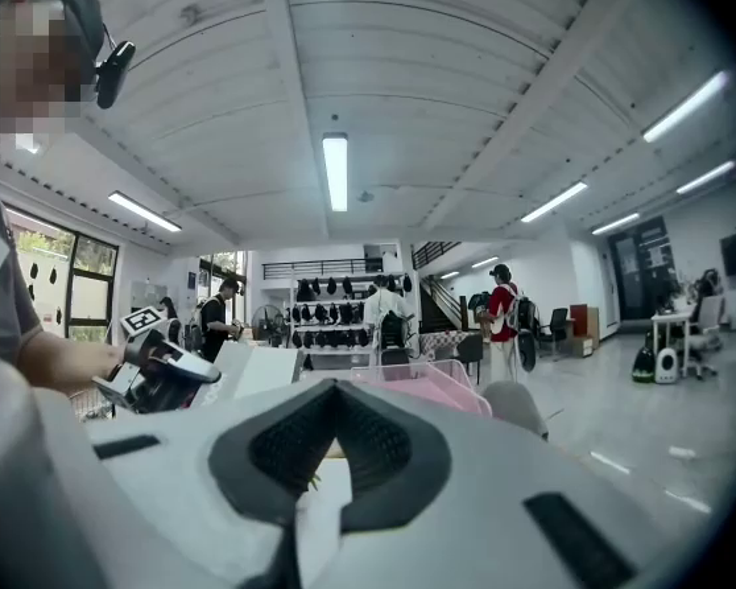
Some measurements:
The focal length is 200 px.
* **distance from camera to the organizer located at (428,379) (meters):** 0.55
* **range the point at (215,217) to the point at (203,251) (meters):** 1.34
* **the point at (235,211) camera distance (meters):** 2.56
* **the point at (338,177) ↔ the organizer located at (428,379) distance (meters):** 1.84
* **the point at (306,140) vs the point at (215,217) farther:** point at (215,217)
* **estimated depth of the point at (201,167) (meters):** 1.48
